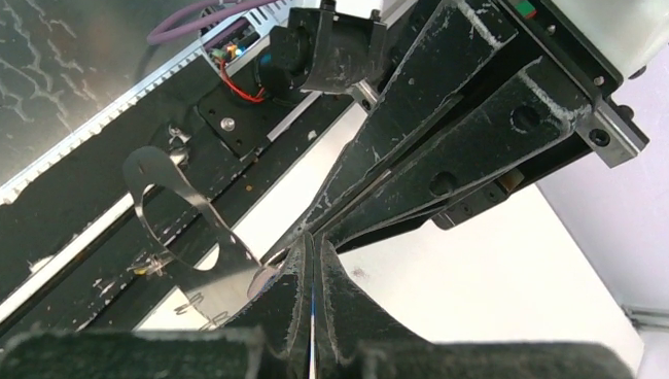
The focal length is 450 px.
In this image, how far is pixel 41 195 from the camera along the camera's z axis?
1.187 ft

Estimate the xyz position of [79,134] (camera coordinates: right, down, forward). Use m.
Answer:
(-0.226, -0.049, 0.383)

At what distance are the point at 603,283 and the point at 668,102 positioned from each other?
347 mm

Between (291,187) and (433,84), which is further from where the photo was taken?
(291,187)

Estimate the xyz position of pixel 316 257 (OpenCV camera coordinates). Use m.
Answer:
(-0.005, 0.019, 0.122)

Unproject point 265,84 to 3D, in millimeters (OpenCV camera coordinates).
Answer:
(-73, -110, 466)

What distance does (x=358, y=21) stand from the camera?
374mm

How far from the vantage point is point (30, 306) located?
1.144 ft

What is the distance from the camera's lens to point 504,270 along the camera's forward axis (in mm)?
655

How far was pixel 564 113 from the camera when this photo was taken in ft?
0.39

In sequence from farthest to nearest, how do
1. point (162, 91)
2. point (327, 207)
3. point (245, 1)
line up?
point (245, 1) → point (162, 91) → point (327, 207)

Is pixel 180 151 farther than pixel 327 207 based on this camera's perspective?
Yes

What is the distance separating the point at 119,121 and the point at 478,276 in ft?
1.62

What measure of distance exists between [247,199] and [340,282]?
14.88 inches

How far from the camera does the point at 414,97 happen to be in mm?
143

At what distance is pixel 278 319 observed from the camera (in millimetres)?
81

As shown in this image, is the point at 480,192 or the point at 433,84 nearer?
the point at 433,84

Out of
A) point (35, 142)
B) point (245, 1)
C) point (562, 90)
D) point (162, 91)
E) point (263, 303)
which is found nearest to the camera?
point (263, 303)

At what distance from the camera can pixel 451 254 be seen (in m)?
0.60

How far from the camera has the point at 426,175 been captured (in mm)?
147

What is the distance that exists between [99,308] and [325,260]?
335 mm

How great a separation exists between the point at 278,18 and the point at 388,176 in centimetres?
41.4

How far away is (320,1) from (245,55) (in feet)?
0.50
